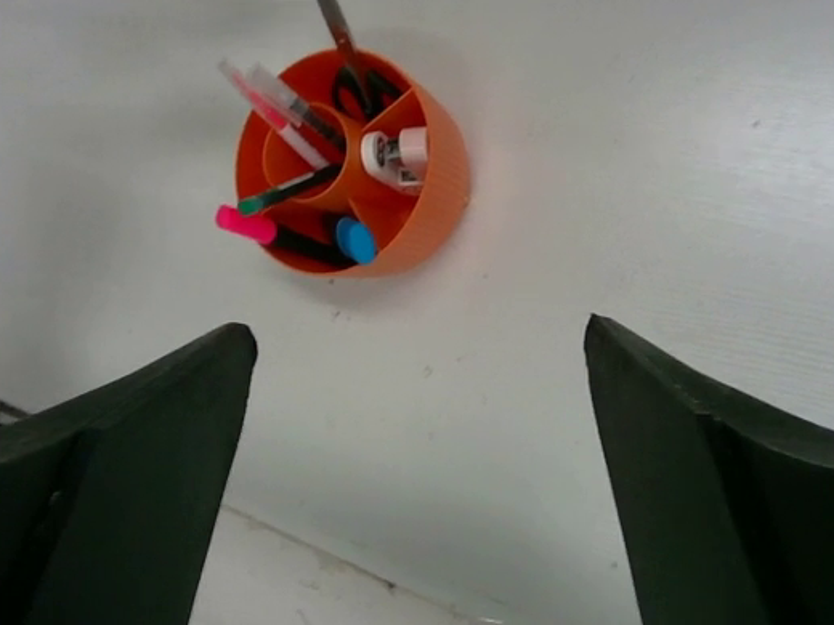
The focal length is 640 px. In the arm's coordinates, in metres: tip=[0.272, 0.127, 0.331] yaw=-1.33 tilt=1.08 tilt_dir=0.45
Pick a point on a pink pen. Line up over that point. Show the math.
Pink pen: at (311, 154)
Where the gripper would land: (601, 346)
Error right in the picture ≈ -0.153 m
Error up in the picture ≈ 0.119 m
Picture right, in the arm's axes = (cos(yaw), sin(yaw)) = (cos(-1.33), sin(-1.33)) = (0.238, -0.971)
Picture up, in the arm's axes = (-sin(yaw), cos(yaw)) = (0.971, 0.238)
Move = error right * picture right + error up * picture up = -0.153 * (0.238, -0.971) + 0.119 * (0.971, 0.238) = (0.079, 0.177) m
New position = tip + move = (0.272, 0.127) + (0.079, 0.177) = (0.351, 0.304) m
Distance to move = sqrt(0.079^2 + 0.177^2) = 0.194 m
Lined up before moving (within 0.02 m)? 0.194 >= 0.02, so no
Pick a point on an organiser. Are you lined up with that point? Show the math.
Organiser: at (411, 226)
Where the gripper would land: (601, 346)
Error right in the picture ≈ -0.098 m
Error up in the picture ≈ 0.074 m
Picture right, in the arm's axes = (cos(yaw), sin(yaw)) = (cos(-1.33), sin(-1.33)) = (0.238, -0.971)
Picture up, in the arm's axes = (-sin(yaw), cos(yaw)) = (0.971, 0.238)
Move = error right * picture right + error up * picture up = -0.098 * (0.238, -0.971) + 0.074 * (0.971, 0.238) = (0.049, 0.113) m
New position = tip + move = (0.272, 0.127) + (0.049, 0.113) = (0.321, 0.240) m
Distance to move = sqrt(0.049^2 + 0.113^2) = 0.123 m
Lined up (within 0.02 m)? 0.123 >= 0.02, so no
